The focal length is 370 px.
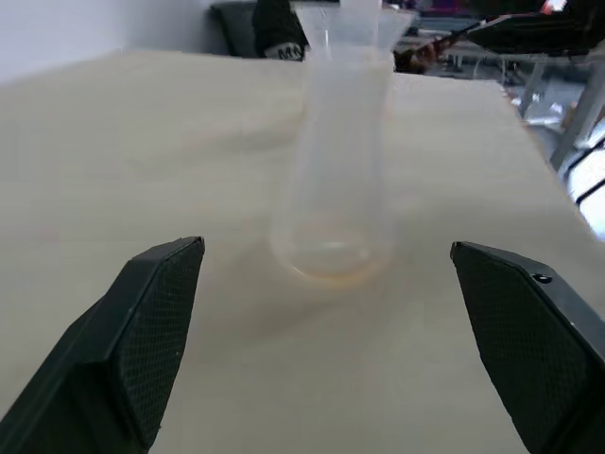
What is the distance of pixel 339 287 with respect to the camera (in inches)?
9.17

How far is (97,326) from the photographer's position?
2.39 inches

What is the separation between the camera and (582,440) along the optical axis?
59 mm

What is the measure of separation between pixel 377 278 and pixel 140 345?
192mm

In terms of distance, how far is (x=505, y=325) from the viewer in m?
0.078

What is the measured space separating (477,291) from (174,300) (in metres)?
0.072

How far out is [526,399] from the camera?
0.071 meters

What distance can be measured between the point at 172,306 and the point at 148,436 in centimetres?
2.4

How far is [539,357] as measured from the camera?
6.8 centimetres

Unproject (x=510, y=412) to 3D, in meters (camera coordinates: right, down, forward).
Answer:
(0.043, 0.038, 0.075)

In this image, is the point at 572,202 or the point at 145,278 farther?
the point at 572,202

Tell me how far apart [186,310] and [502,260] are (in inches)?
2.86

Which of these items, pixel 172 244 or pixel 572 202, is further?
pixel 572 202

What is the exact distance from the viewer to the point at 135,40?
83.9 cm

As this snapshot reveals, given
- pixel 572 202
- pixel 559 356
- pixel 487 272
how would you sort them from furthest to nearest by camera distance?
pixel 572 202 > pixel 487 272 > pixel 559 356

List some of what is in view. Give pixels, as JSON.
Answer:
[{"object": "see-through funnel", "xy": [347, 20]}]

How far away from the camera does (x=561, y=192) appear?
357mm

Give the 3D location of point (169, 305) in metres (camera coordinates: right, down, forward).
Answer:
(-0.027, 0.016, 0.077)
